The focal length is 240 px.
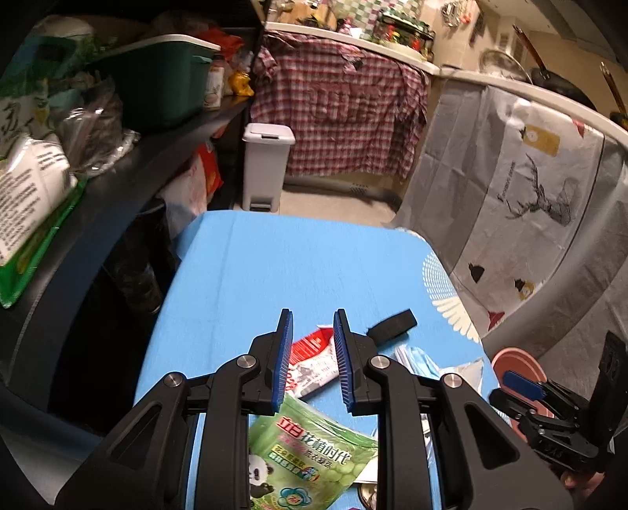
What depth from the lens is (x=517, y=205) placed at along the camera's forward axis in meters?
0.462

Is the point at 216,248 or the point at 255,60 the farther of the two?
the point at 255,60

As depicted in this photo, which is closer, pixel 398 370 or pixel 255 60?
pixel 398 370

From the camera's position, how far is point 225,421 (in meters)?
0.050

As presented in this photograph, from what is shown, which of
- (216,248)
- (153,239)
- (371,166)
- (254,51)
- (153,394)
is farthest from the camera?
(371,166)

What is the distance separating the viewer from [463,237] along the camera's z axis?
69.2 cm

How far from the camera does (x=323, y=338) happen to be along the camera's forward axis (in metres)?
0.250

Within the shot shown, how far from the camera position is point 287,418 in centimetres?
15.6

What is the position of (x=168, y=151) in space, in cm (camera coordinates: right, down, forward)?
(-19.2, -13.7, 25.5)

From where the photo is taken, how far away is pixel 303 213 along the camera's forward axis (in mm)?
1104

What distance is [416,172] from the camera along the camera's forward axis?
1.027 meters

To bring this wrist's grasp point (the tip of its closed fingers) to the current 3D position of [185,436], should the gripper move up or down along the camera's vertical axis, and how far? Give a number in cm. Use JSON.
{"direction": "down", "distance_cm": 2.1}

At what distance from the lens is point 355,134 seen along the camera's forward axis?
1.020m

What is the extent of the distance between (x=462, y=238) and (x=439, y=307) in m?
0.472

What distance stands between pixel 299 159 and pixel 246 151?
0.312 metres

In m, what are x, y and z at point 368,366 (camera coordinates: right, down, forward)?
(0.018, 0.038, 0.075)

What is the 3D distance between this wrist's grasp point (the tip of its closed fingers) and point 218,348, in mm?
164

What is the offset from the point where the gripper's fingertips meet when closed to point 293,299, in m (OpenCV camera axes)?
(-0.028, 0.023, 0.183)

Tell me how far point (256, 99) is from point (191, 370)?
1.040 m

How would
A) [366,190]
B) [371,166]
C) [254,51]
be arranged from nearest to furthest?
1. [254,51]
2. [371,166]
3. [366,190]

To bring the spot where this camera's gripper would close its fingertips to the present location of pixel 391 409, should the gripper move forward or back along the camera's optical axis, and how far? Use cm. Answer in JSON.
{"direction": "back", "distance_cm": 7.6}

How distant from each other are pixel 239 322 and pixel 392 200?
1.269 meters

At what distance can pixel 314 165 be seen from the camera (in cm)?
109.8

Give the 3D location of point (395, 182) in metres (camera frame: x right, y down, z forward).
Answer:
(0.443, -0.399, 1.225)

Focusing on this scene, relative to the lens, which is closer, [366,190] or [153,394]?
[153,394]

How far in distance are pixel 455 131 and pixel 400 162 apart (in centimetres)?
38.3

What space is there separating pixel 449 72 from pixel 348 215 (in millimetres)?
870
